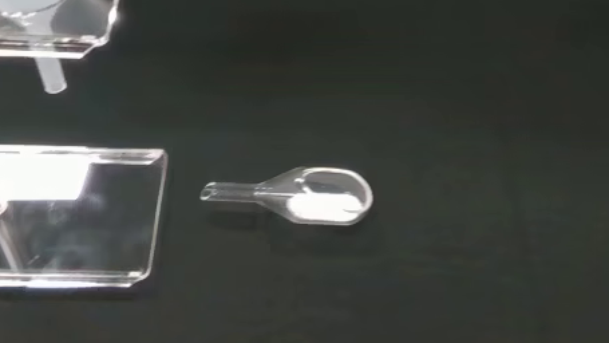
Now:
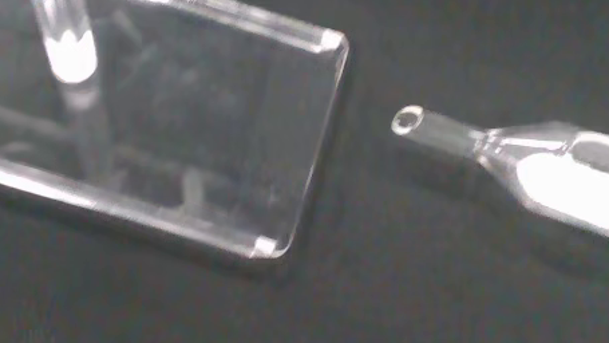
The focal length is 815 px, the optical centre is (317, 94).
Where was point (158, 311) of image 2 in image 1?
[69, 331]
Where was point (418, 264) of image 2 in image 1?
[231, 267]
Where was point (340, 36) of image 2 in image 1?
[161, 151]
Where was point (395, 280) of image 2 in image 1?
[218, 279]
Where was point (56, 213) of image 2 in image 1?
out of view
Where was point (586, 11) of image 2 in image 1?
[317, 102]
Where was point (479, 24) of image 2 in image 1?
[251, 125]
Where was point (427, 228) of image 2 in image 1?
[234, 246]
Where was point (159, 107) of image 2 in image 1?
[52, 218]
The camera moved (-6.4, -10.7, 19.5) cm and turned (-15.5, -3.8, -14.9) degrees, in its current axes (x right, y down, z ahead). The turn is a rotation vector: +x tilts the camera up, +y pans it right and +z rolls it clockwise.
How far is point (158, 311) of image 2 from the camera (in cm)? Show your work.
Same point in image 1: (69, 331)
Lens distortion: small
Corrected for the turn = (69, 331) rotated by (15.5, 3.8, 14.9) degrees = (111, 44)
Shift in y = 44 - 311 = -267 px
Pixels from centre = 44 - 94 = -50 px
Depth = (focal length * move down - pixels from centre * move ahead) / shift = (815 * (-10.7) - (-50) * 19.5) / (-267) = (-8720.5 - (-975)) / (-267) = -7745.5 / (-267) = 29.0 cm
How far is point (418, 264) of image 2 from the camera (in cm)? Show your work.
Same point in image 1: (231, 267)
Lens distortion: small
Corrected for the turn = (231, 267) rotated by (15.5, 3.8, 14.9) degrees = (274, 26)
Shift in y = 26 - 264 = -238 px
Pixels from centre = 26 - 94 = -68 px
Depth = (focal length * move down - pixels from centre * move ahead) / shift = (815 * (-10.7) - (-68) * 19.5) / (-238) = (-8720.5 - (-1326)) / (-238) = -7394.5 / (-238) = 31.1 cm
